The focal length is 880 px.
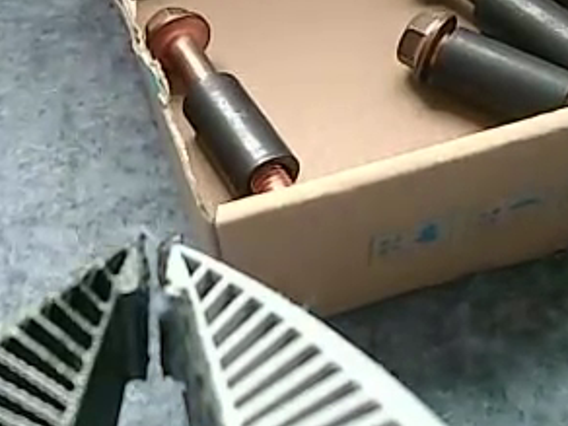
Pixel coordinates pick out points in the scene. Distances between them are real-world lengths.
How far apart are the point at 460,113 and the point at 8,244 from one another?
5.02 inches

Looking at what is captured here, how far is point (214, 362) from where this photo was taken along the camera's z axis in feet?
0.347

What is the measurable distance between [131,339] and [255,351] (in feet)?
0.071

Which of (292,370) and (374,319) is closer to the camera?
(292,370)

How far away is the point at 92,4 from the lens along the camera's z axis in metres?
0.282

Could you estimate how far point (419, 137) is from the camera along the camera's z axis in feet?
0.796

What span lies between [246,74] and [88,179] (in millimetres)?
57

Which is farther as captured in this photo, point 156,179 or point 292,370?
point 156,179

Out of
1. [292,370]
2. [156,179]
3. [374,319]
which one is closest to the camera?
[292,370]

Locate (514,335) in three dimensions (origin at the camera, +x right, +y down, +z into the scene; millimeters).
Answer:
(52, 27, 210)

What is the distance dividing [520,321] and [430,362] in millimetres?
23

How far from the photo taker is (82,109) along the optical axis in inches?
10.04

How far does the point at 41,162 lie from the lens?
9.60 inches

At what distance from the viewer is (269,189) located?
21.8cm

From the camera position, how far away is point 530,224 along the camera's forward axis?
208mm

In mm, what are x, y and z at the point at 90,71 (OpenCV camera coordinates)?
(-60, -44, 264)

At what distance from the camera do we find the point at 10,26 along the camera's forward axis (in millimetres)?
278

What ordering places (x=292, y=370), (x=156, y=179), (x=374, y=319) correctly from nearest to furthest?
(x=292, y=370) < (x=374, y=319) < (x=156, y=179)

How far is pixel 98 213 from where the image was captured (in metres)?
0.233

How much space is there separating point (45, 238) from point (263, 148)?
0.063m

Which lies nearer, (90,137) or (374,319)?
(374,319)

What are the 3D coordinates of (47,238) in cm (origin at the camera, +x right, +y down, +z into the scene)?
(-6.2, 0.7, 22.9)

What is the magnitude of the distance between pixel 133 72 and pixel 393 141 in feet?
0.269
